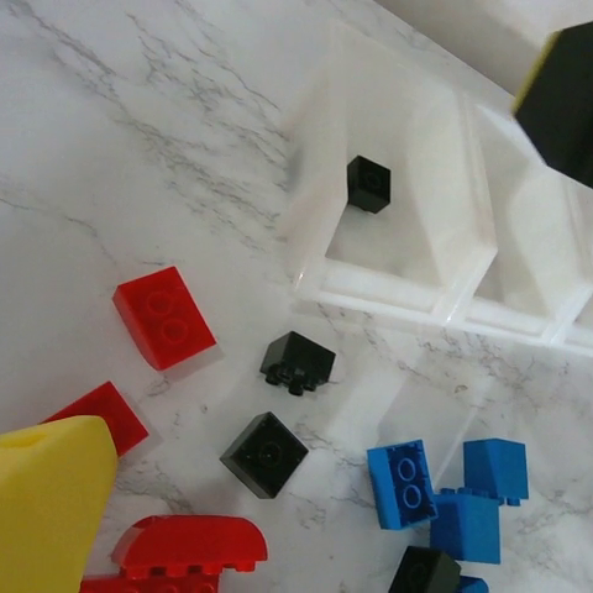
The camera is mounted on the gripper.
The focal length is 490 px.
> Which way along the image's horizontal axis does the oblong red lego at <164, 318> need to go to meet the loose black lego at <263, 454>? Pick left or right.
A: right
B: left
A
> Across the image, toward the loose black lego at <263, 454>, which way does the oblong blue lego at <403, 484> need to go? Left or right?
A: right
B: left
B
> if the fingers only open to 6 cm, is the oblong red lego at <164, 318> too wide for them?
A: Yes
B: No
B
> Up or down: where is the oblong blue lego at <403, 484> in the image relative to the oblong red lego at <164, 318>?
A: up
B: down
B
